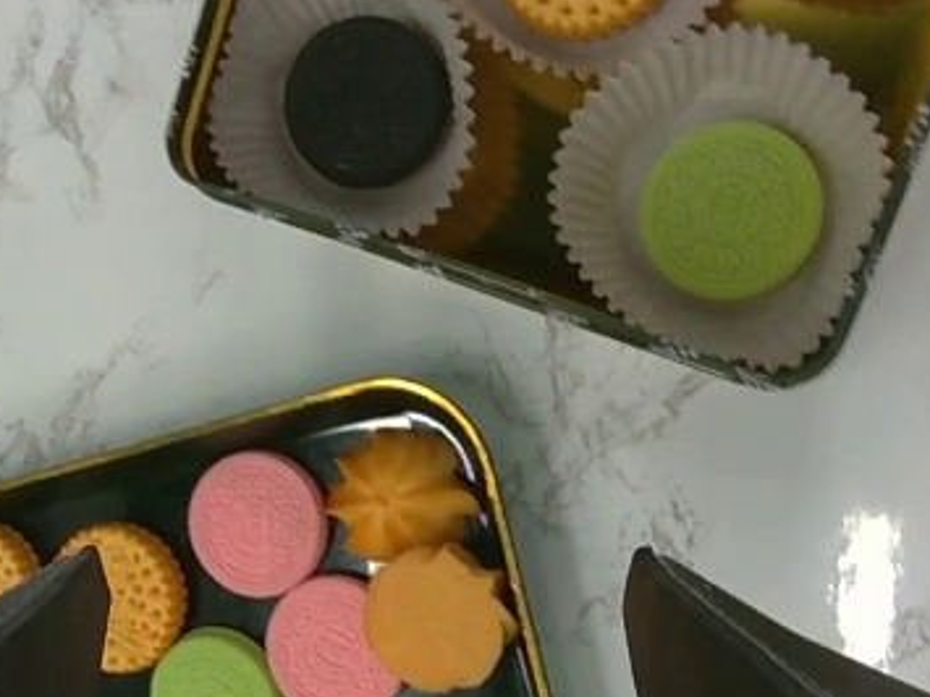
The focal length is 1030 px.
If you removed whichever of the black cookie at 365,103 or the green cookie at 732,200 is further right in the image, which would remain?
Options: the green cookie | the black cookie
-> the black cookie
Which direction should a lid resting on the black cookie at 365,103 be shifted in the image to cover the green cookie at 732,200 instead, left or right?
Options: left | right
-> right
